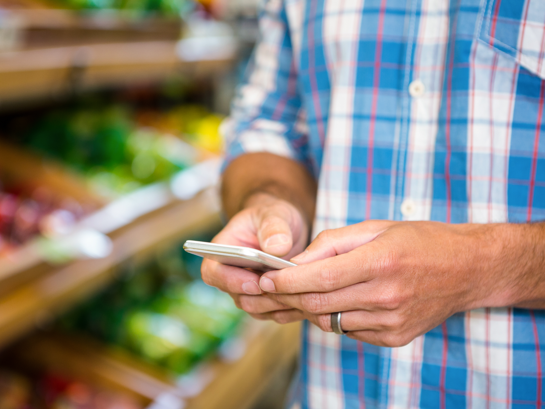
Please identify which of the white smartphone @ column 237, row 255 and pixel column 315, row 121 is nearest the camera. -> the white smartphone @ column 237, row 255
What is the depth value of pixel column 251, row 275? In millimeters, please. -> 641mm
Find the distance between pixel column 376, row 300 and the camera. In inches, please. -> 23.1in
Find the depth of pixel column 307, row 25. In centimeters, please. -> 76.9cm
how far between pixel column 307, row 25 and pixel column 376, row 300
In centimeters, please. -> 31.2cm
